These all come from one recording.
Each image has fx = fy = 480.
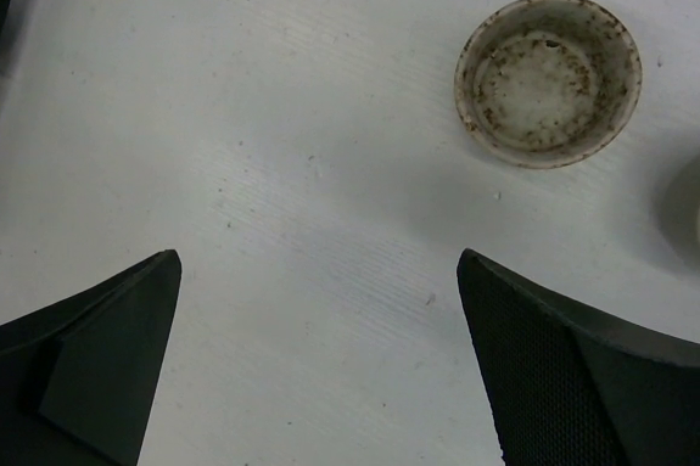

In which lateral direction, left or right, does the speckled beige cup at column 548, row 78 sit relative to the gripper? right
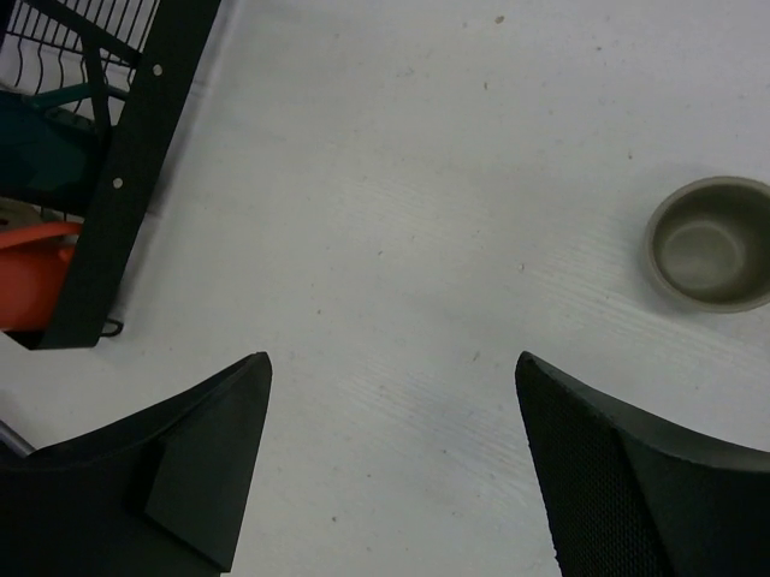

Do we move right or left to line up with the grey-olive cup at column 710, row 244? right
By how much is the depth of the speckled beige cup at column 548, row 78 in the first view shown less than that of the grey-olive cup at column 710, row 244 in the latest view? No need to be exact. 4cm
